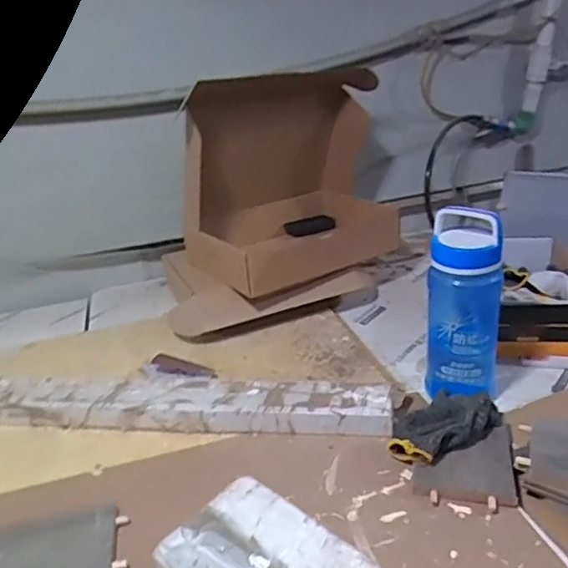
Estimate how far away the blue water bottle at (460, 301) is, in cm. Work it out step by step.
Edges: (467, 206), (462, 394)
Physical span ≈ 26.9 cm
Apparent span = sqrt((467 - 462)^2 + (394 - 206)^2) = 188 px
Focal length ≈ 570 px
Distance from the camera = focal length * physical span / apparent span = 570 * 26.9 / 188 = 81.6 cm
